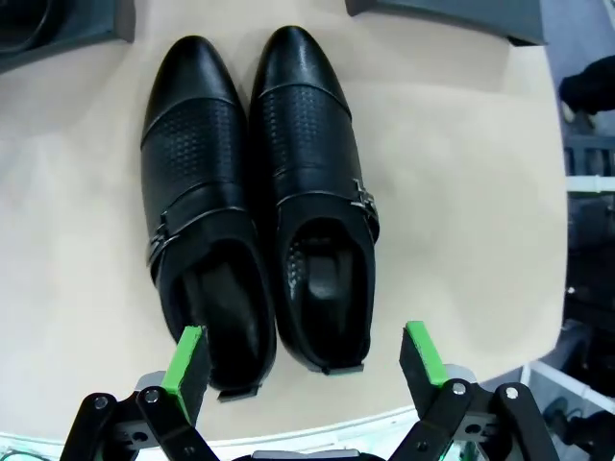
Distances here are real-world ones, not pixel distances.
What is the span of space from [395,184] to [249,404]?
0.252 meters

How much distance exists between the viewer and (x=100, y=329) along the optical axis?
0.893ft

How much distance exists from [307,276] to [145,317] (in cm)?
16.1

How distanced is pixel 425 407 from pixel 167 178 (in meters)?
0.205

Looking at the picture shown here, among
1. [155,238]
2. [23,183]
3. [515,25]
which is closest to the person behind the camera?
[155,238]

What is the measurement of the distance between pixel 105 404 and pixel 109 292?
0.724 feet

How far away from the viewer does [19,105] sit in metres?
0.238

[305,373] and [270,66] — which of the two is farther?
[305,373]

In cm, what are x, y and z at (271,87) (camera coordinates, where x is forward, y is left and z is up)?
(24.6, 2.7, 11.2)

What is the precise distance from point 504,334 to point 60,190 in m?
0.503

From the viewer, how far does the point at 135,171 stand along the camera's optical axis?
0.271m

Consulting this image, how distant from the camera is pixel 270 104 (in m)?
0.244

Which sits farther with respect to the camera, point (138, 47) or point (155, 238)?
point (138, 47)

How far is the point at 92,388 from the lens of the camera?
0.895 ft

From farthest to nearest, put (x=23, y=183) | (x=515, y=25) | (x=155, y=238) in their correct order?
(x=515, y=25) > (x=23, y=183) > (x=155, y=238)

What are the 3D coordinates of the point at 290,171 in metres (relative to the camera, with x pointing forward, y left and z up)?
(0.222, 0.011, 0.042)

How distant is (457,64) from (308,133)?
0.221 meters

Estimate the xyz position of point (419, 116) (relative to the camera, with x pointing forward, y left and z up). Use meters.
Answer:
(0.319, -0.111, 0.118)

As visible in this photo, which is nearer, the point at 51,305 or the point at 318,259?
the point at 318,259

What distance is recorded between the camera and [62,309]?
263mm

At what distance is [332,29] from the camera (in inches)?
11.61

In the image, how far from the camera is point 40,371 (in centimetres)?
25.9

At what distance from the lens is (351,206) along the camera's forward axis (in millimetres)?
220
